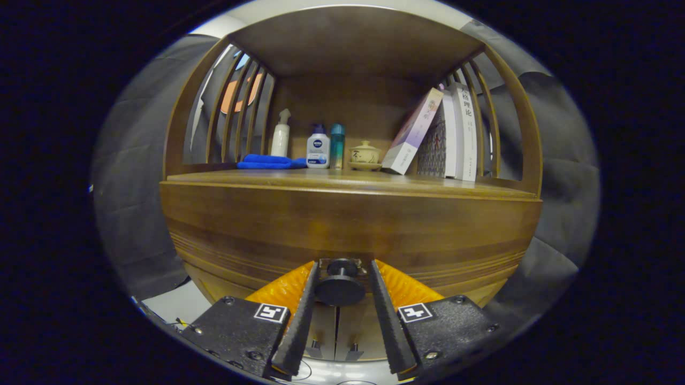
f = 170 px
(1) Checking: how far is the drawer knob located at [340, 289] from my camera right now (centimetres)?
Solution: 10.9
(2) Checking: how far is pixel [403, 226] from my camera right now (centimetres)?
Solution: 15.9
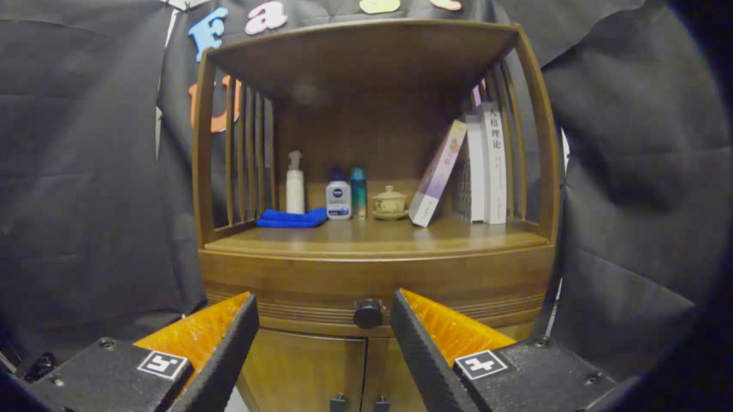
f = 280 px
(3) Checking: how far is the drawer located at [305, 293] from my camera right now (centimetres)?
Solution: 40.2
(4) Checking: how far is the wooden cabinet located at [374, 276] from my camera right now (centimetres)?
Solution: 38.7
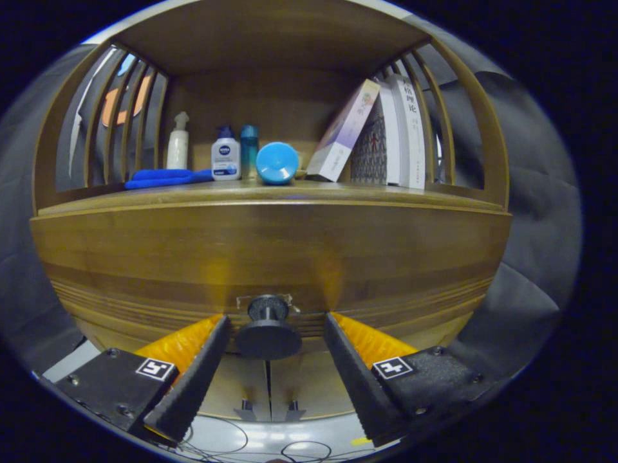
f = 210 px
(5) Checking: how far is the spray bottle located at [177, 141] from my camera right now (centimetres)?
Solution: 33.5
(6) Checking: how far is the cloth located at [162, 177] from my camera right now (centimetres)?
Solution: 27.1
